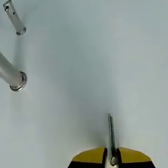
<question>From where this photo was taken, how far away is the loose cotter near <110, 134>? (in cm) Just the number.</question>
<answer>12.5</answer>
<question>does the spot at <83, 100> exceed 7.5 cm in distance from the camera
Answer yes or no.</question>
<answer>Yes</answer>
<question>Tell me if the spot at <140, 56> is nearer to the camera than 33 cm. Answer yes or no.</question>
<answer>Yes</answer>
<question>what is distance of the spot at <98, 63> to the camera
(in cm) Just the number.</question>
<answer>16.0</answer>
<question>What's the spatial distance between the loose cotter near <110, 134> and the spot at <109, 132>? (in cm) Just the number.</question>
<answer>0.2</answer>
